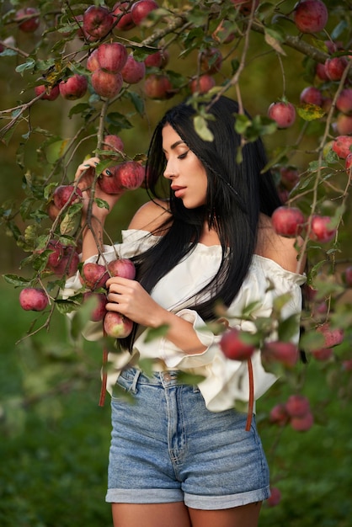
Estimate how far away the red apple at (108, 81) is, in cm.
344.2
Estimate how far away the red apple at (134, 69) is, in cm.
357.9
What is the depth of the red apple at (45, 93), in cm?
357.1
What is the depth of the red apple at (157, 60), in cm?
391.1
